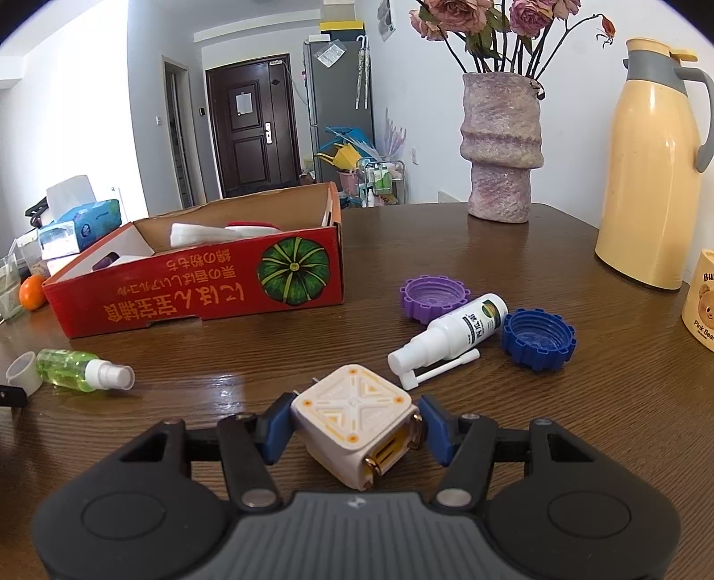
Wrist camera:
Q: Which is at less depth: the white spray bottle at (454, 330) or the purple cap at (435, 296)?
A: The white spray bottle.
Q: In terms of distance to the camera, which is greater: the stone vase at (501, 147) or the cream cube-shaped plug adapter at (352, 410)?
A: The stone vase.
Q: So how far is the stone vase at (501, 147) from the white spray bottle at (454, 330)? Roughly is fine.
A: 0.36 m.
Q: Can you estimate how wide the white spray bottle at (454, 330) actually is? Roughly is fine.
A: 0.03 m.
